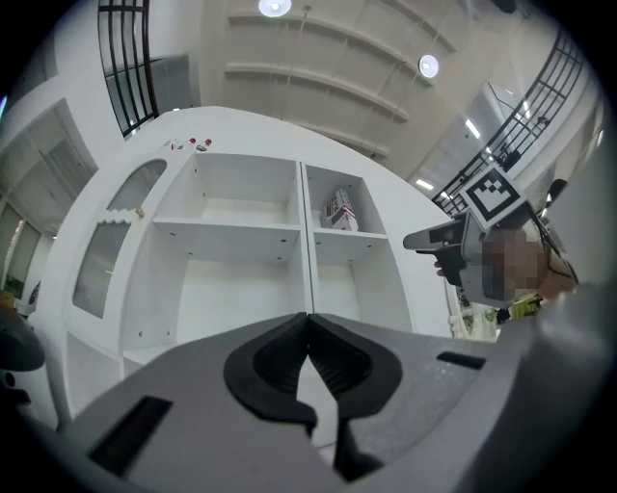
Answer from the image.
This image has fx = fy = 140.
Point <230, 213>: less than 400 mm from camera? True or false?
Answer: False
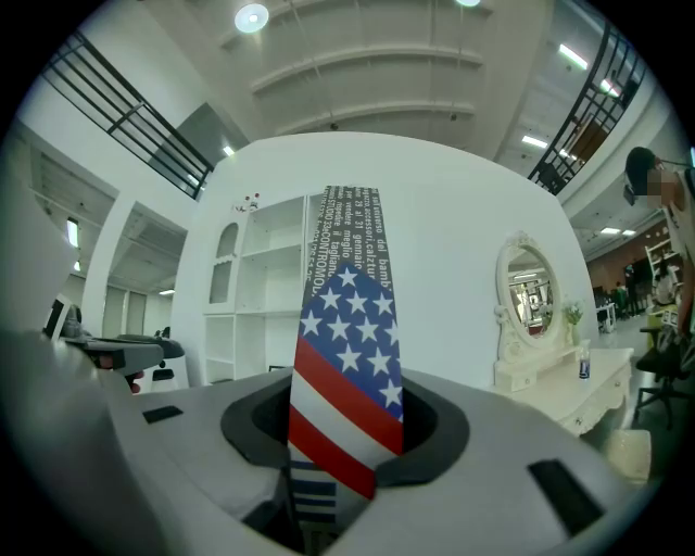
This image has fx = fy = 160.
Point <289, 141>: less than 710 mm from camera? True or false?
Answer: False
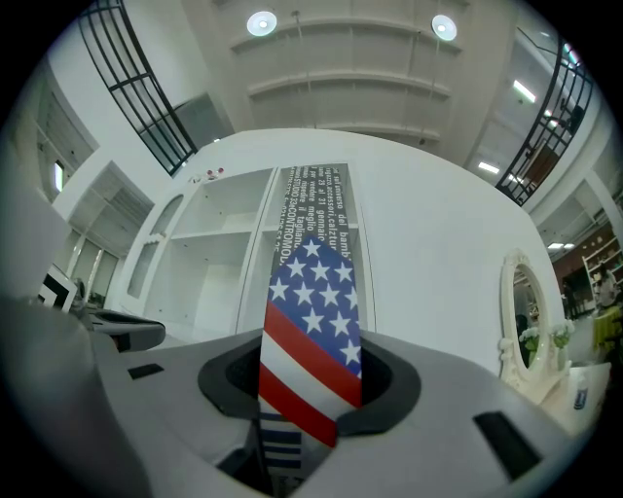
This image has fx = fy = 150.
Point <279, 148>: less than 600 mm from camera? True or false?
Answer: False
